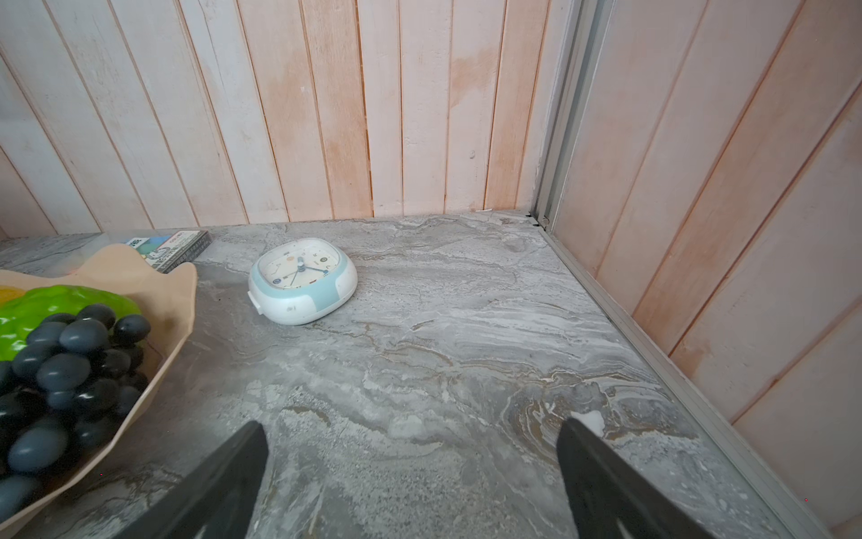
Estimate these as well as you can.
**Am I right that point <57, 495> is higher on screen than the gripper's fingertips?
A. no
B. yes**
A

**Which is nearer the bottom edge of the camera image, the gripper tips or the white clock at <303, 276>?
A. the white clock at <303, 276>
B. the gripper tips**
B

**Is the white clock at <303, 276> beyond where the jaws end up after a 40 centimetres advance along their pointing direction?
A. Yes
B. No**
B

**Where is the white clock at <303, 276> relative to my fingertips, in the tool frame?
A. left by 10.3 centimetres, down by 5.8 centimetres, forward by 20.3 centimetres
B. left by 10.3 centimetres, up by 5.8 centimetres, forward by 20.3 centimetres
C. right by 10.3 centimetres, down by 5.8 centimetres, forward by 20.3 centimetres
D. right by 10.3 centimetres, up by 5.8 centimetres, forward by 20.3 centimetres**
A

